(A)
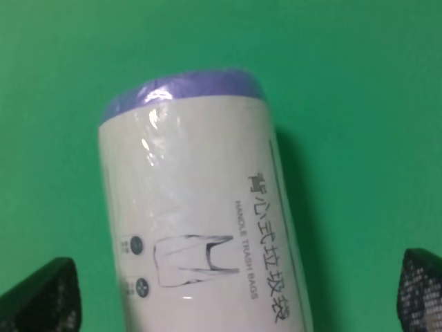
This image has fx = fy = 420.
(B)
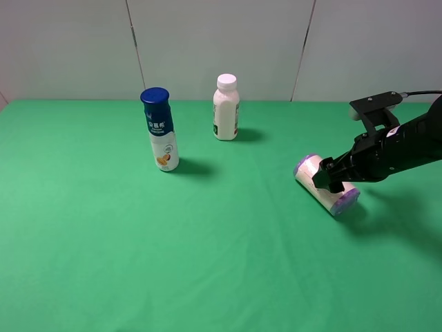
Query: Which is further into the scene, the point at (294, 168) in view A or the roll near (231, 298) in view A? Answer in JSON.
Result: {"value": "point at (294, 168) in view A"}
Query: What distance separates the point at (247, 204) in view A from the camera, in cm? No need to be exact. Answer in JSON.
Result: {"value_cm": 13}
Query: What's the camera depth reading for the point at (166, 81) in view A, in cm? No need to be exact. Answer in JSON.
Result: {"value_cm": 14}
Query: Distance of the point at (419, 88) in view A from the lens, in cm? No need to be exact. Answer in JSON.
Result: {"value_cm": 20}
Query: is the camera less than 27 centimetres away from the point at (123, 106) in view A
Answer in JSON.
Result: {"value": true}
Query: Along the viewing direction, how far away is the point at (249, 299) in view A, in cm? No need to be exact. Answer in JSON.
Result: {"value_cm": 13}
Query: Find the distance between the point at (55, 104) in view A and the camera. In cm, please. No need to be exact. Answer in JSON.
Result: {"value_cm": 19}
